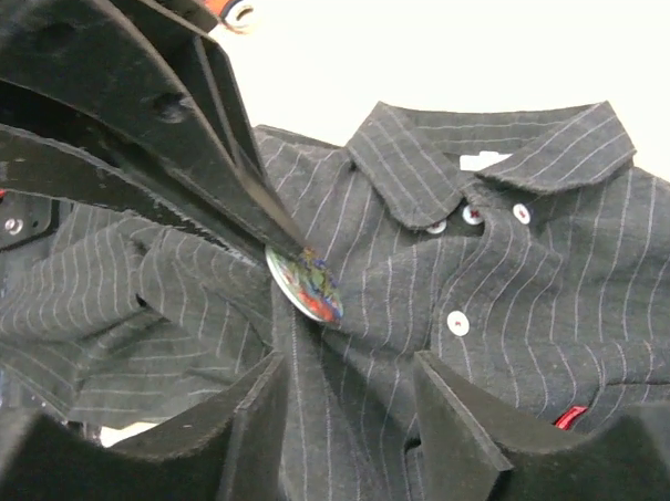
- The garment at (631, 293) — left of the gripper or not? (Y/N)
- N.
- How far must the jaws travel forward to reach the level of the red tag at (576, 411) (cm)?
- Around 2.3 cm.
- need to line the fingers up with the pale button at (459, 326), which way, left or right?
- Right.
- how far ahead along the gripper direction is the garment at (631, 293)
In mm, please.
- Around 73 mm.
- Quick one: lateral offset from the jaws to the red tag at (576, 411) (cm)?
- 10.1 cm to the right.
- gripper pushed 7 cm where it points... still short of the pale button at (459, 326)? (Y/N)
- N.
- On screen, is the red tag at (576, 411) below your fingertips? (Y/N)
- Y.
